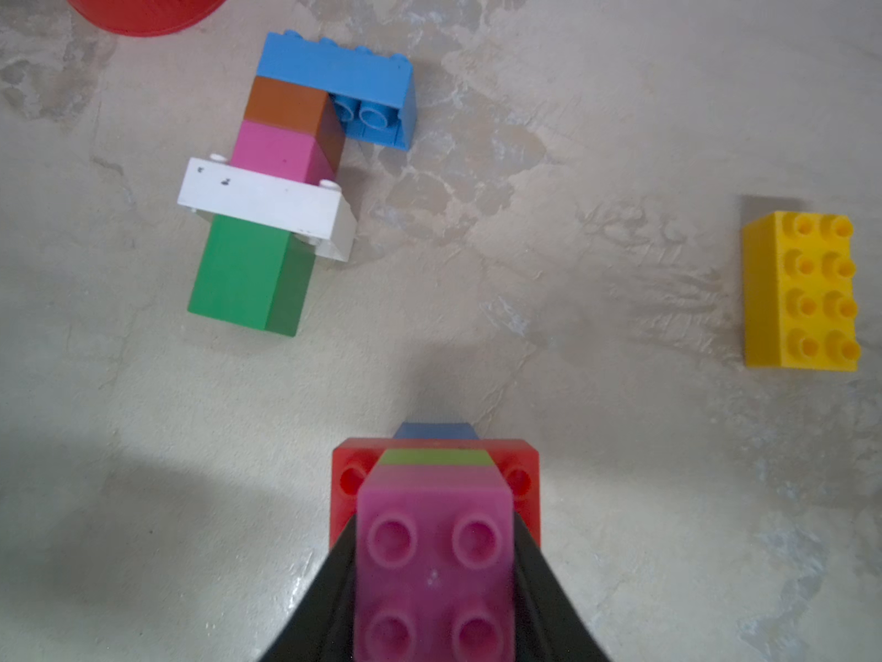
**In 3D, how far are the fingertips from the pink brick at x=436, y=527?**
My estimate: 1.2 in.

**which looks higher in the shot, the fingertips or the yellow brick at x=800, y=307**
The yellow brick at x=800, y=307 is higher in the shot.

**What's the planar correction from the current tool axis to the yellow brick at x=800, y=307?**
Move 6.0 in to the right and 1.0 in up to align with the yellow brick at x=800, y=307.

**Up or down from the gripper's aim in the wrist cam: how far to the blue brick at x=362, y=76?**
The blue brick at x=362, y=76 is 4.2 in up.

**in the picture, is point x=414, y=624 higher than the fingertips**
No.

